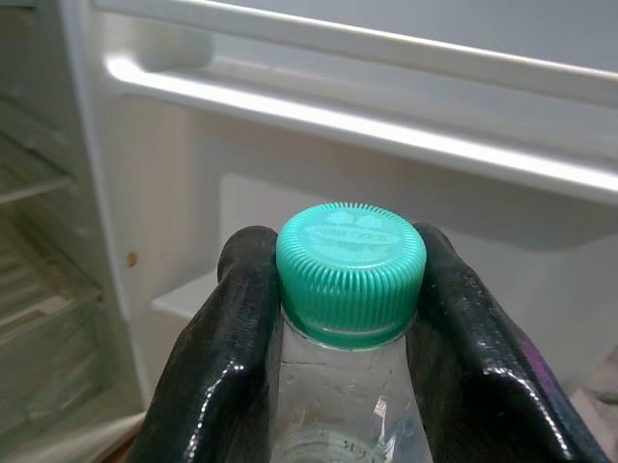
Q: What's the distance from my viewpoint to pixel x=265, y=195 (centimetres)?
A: Approximately 33.1 cm.
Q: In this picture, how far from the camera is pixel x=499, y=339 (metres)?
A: Approximately 0.060 m.
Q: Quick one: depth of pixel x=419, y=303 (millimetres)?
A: Approximately 77 mm.
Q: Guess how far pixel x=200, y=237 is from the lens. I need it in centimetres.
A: Approximately 37.2 cm.
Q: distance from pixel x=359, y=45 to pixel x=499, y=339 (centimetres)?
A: Approximately 16.6 cm.
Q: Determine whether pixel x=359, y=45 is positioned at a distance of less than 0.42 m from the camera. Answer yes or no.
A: Yes.
